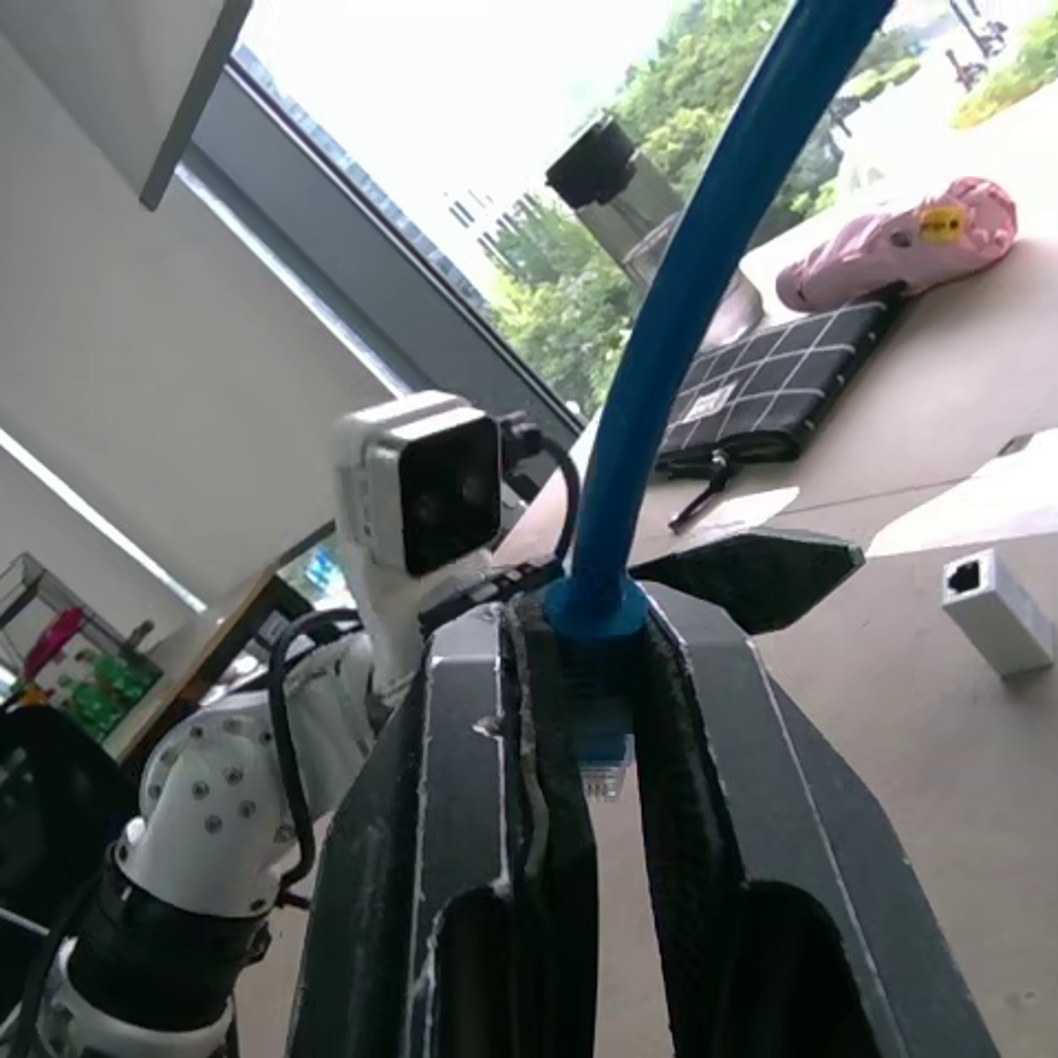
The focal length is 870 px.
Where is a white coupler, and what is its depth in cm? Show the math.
Location: (999, 611)
Endpoints: (953, 562), (1041, 669)
Size in the image = √((1041 − 953)² + (669 − 562)²) = 139 px
Physical size ≈ 4.0 cm
Distance = focal length × physical size / size in the image = 870 × 4.0 / 139 = 25.0 cm
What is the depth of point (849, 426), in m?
0.457
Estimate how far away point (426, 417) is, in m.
0.251
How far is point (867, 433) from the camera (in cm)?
44.0
